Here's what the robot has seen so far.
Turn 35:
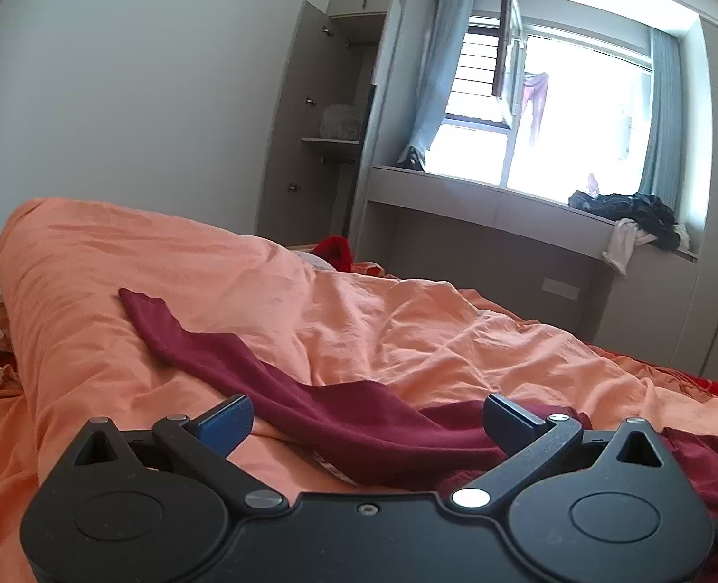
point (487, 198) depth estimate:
5.5 feet
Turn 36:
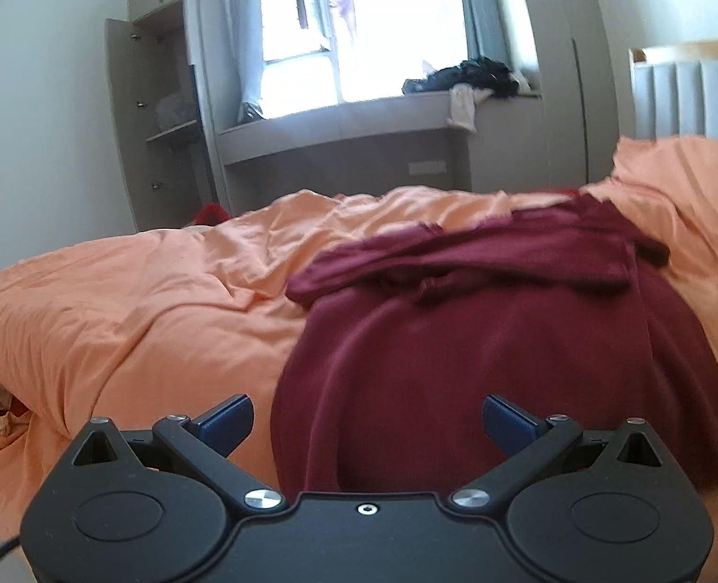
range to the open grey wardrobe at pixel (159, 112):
6.1 feet
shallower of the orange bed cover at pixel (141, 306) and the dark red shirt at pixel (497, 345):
The dark red shirt
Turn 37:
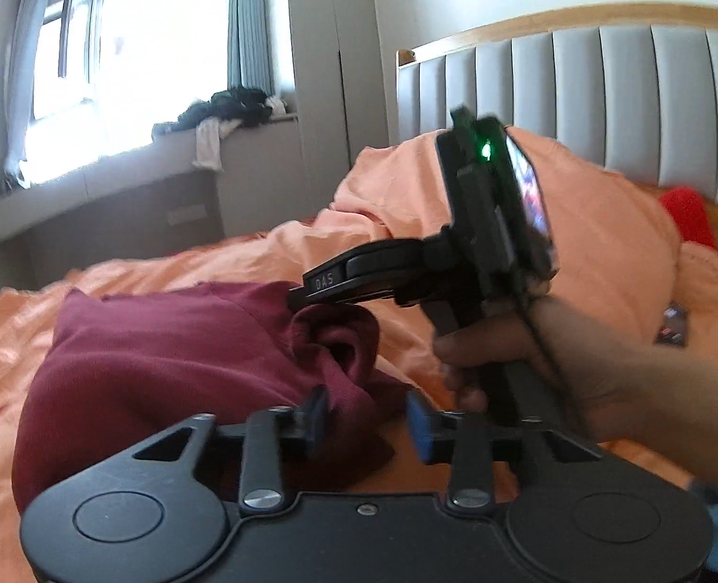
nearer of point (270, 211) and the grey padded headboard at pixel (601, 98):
The grey padded headboard at pixel (601, 98)
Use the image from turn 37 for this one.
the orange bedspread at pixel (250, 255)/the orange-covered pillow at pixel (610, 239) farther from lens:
The orange bedspread
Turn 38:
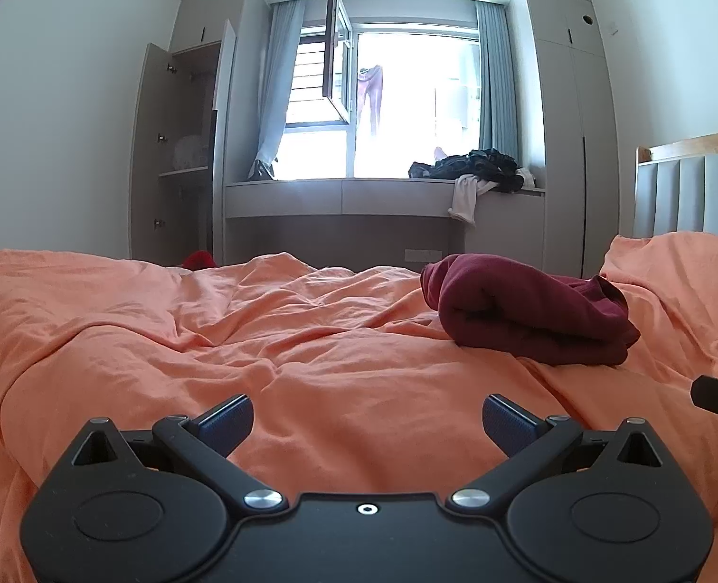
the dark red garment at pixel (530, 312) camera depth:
0.9 feet
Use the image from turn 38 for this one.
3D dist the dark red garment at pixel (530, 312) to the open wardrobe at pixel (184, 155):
8.0 feet
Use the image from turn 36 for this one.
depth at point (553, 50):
4.8 feet
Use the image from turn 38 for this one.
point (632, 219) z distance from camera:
5.2 feet
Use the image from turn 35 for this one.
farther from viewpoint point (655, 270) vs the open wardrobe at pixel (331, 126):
The open wardrobe at pixel (331, 126)
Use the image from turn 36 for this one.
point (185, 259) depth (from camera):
2.2 feet
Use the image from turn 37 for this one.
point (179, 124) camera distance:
4.9 feet
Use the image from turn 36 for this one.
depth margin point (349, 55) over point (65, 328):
6.2 feet
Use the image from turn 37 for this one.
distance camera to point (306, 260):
1.3 feet
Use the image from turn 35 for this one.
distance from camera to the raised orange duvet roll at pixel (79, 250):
1.3 feet
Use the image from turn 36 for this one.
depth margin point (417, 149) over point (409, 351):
6.7 feet
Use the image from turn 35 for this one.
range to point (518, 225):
5.4 feet
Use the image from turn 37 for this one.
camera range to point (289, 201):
6.0 feet
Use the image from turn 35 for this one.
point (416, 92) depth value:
7.0 feet
